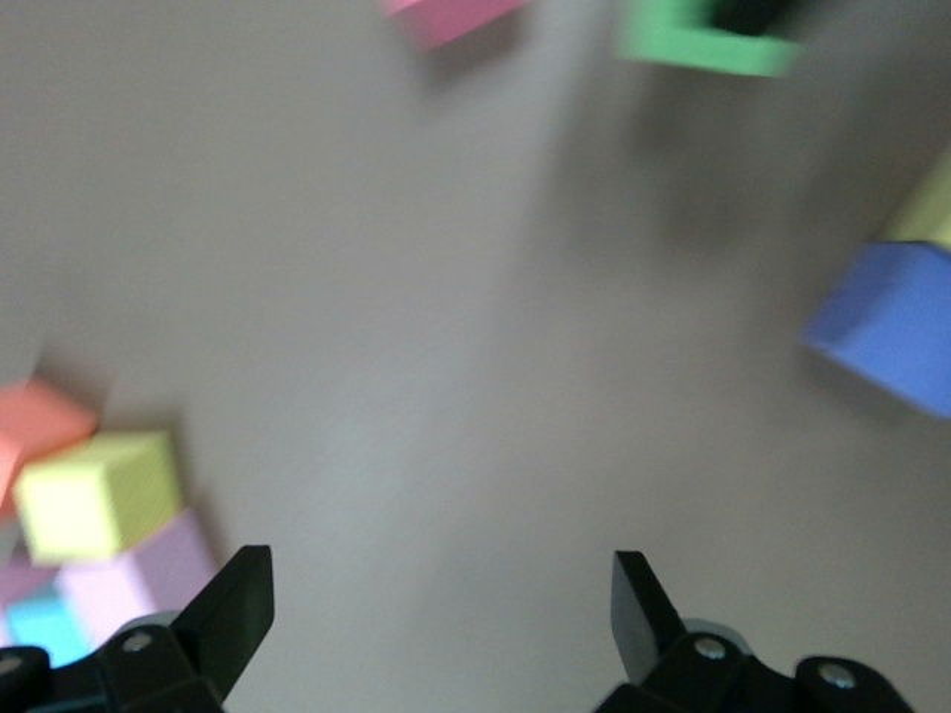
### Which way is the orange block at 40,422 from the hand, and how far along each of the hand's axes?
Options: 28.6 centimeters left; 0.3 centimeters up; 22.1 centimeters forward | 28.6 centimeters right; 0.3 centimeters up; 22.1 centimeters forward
28.6 centimeters left; 0.3 centimeters up; 22.1 centimeters forward

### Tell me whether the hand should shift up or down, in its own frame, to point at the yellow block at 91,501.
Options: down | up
down

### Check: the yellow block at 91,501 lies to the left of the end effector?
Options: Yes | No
Yes

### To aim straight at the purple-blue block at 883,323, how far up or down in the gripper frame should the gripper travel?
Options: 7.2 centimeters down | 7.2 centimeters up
7.2 centimeters up

